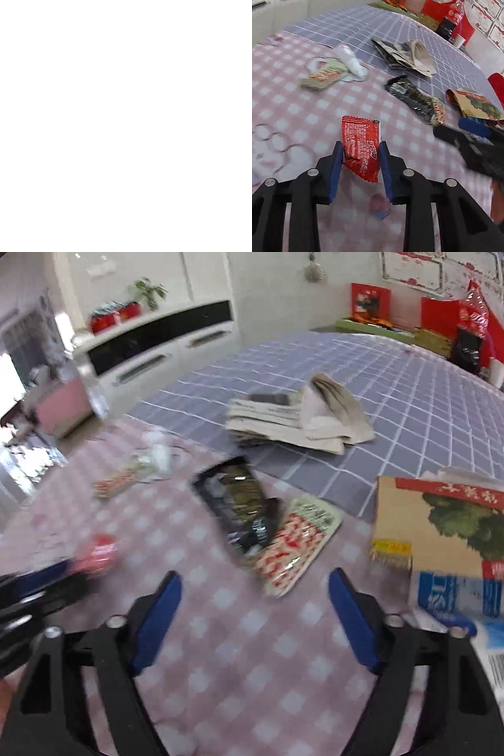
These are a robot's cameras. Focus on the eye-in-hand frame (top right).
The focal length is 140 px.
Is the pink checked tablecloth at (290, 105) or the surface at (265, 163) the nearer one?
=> The surface at (265, 163).
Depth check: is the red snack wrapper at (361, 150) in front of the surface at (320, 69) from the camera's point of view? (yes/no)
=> Yes.
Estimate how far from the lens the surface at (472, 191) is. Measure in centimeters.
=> 17.4 centimeters.
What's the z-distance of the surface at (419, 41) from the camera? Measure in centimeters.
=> 28.0 centimeters.
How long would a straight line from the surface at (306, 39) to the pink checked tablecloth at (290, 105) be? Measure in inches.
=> 6.3 inches.
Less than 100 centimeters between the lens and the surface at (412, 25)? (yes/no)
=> Yes.
